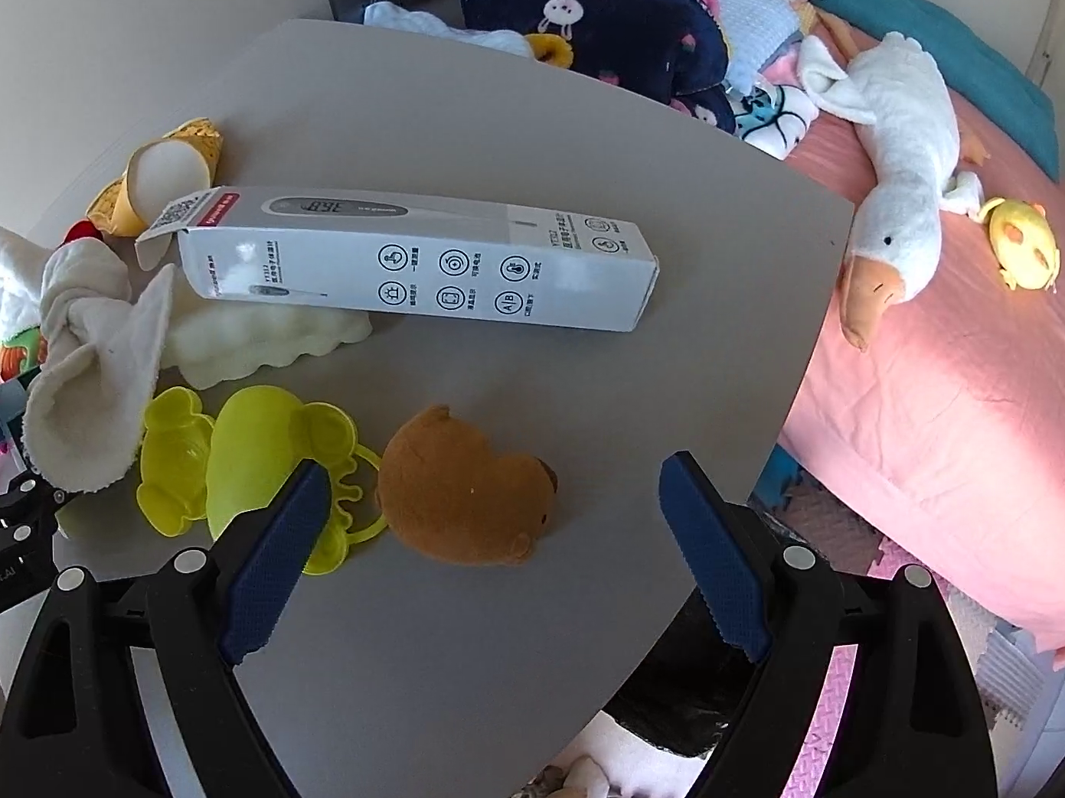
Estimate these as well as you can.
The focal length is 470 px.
To grasp the white thermometer box located at (416, 267), what opening width is needed? Answer in cm. A rough figure will do. Tell me briefly. Answer: Somewhere near 4 centimeters.
For the grey table located at (493, 128) and the brown plush bear located at (462, 497), which is farther from the camera? Tell me briefly. Answer: The grey table.
